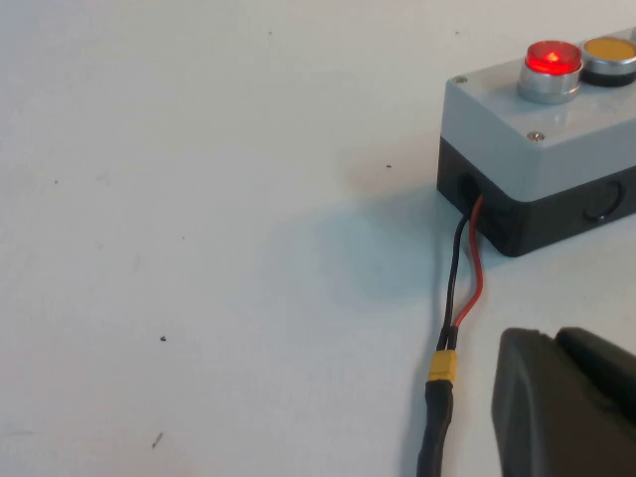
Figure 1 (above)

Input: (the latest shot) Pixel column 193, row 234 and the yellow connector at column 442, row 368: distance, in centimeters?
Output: 15.9 cm
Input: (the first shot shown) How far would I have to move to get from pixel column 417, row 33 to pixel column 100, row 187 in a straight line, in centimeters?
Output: 28.9 cm
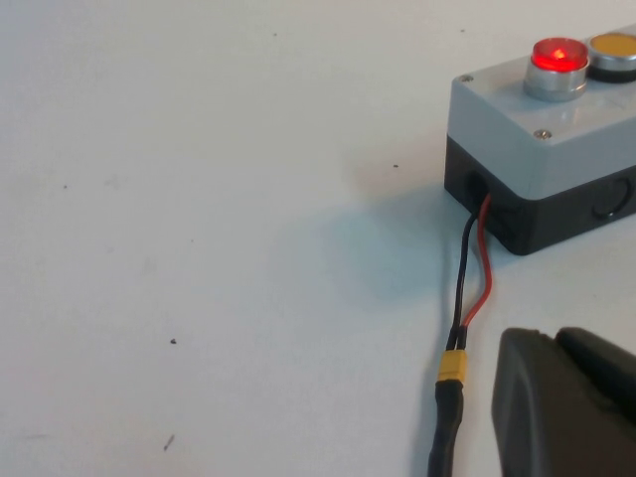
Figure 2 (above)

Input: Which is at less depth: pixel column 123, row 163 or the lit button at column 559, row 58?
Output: the lit button at column 559, row 58
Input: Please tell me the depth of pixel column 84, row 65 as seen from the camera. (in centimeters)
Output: 52.2 cm
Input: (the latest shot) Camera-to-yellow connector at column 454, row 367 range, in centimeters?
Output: 24.8 cm
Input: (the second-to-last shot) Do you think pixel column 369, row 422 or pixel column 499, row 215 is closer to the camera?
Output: pixel column 369, row 422
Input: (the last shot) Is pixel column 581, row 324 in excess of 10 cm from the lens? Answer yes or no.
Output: yes
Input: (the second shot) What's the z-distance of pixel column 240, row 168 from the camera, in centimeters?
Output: 38.4 cm
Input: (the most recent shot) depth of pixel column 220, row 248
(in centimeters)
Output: 32.8 cm
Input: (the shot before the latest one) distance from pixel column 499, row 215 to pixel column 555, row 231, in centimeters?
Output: 3.0 cm
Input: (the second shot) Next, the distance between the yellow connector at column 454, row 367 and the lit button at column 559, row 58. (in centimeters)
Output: 14.4 cm
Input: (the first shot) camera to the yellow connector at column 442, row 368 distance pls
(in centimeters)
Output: 24.8 cm
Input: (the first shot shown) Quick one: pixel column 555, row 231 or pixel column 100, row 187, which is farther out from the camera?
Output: pixel column 100, row 187
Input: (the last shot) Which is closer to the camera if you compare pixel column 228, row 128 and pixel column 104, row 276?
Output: pixel column 104, row 276
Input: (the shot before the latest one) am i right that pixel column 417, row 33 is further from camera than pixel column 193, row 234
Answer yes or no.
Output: yes
